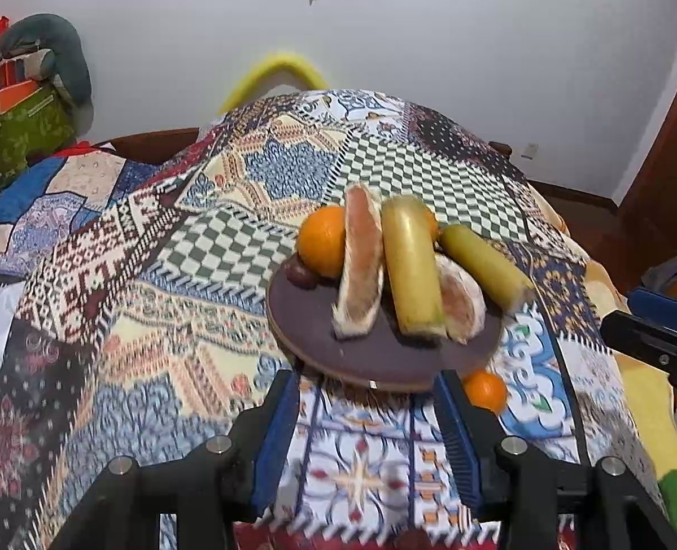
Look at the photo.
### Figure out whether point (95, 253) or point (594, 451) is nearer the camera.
point (594, 451)

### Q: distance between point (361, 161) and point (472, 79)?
about 118.9 centimetres

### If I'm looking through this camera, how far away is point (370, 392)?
about 23.1 centimetres

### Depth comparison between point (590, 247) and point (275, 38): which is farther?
point (590, 247)

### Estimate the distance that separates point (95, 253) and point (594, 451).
about 47.8 centimetres

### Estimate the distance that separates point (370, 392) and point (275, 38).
about 135.8 centimetres

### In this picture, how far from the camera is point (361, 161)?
about 48.2 centimetres

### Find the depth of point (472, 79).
about 127.4 centimetres

